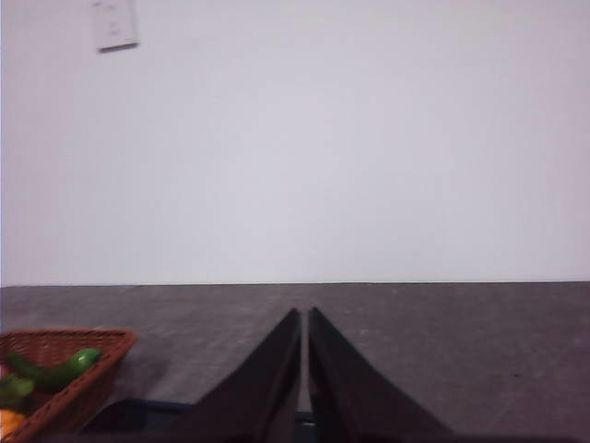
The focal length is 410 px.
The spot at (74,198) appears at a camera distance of 84.8 cm.
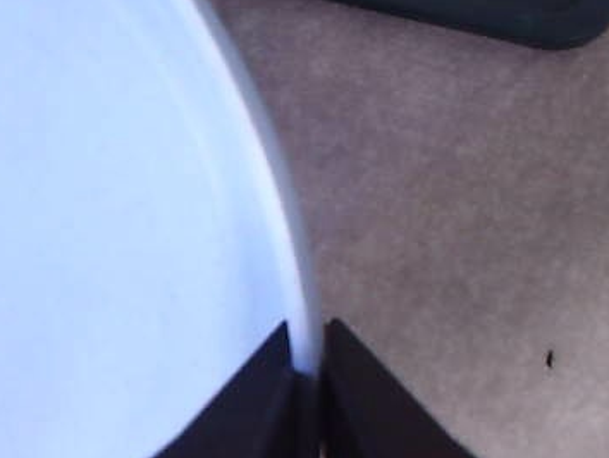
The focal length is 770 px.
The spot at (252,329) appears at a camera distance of 13.1 cm.
